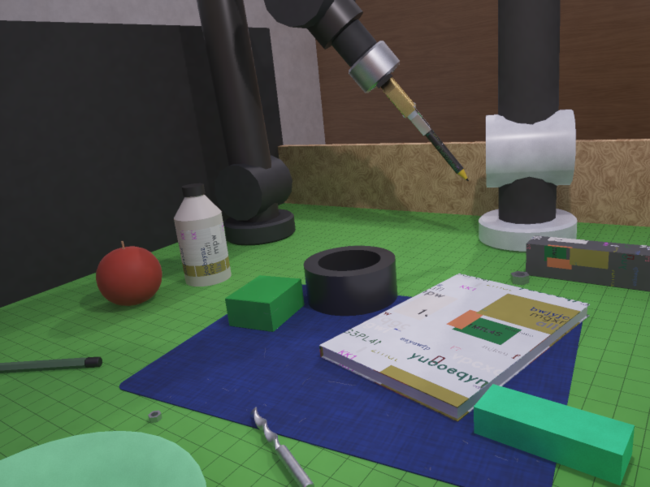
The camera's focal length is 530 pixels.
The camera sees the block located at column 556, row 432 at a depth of 34.6 cm.
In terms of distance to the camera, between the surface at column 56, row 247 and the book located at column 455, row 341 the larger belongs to the surface at column 56, row 247.
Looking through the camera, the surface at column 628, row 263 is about 59.0 cm away.
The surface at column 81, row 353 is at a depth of 57.7 cm.
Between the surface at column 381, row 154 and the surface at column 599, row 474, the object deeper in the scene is the surface at column 381, row 154.
